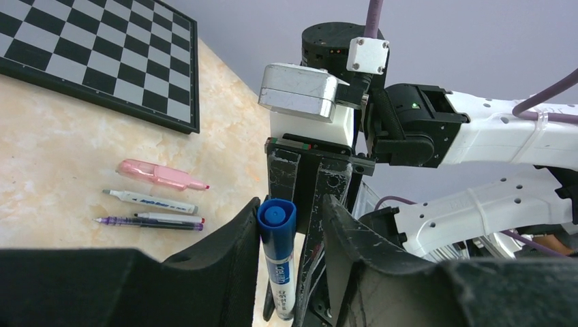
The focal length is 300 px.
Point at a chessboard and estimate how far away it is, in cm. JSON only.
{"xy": [105, 51], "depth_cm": 41.6}
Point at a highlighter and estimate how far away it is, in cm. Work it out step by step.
Position in the image: (141, 170)
Edge pixels: (118, 165), (208, 187)
Size in the image = √((208 - 118)² + (187 - 165)²) = 93 px
Actual size ≈ 11.8 cm
Distance = focal length × actual size / size in the image = 300 × 11.8 / 93 = 38.1 cm
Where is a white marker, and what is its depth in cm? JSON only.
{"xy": [129, 197], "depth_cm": 34.0}
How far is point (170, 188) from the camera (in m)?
0.392
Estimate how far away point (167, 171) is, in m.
0.390
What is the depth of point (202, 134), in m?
0.486
